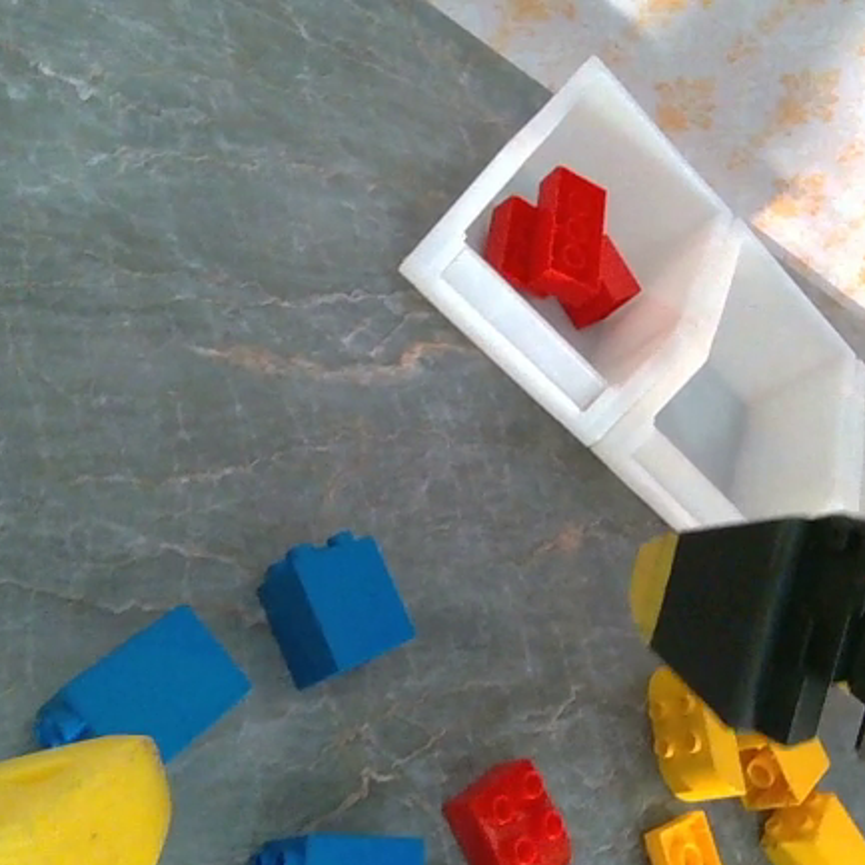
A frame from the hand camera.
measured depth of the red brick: 11 inches
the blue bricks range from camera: 10 inches
